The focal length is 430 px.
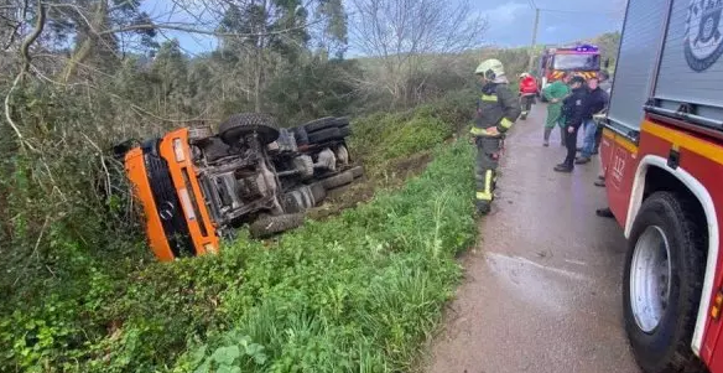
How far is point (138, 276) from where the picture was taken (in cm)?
439

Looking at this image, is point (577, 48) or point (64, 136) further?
point (577, 48)

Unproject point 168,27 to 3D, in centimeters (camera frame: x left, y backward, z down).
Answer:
(244, -541, -201)

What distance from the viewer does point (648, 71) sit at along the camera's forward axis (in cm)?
340

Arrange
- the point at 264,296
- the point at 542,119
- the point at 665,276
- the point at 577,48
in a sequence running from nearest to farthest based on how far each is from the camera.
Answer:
the point at 665,276 < the point at 264,296 < the point at 542,119 < the point at 577,48

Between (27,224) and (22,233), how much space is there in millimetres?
126

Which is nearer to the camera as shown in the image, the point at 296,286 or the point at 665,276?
the point at 665,276

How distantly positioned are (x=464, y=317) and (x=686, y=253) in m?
1.44

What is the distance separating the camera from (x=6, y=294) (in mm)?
3691

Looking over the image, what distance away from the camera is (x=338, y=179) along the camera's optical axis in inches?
333

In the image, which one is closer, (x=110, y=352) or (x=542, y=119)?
(x=110, y=352)

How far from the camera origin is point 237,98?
20194 mm

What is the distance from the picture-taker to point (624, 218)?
3.31m

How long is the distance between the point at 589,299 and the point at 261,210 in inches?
171

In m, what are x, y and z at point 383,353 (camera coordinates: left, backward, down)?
(-0.13, -2.60, 0.99)

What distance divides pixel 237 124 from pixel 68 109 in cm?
206

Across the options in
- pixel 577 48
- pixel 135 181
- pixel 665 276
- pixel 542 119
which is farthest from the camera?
pixel 577 48

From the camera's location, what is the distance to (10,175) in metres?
3.87

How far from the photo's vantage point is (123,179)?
5.04 metres

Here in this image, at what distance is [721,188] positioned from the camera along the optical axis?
1879 millimetres

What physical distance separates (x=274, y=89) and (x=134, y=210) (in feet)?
53.3

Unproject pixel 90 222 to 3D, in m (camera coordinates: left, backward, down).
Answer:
(2.97, -4.68, 0.39)

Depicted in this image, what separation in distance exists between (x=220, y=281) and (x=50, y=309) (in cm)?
135
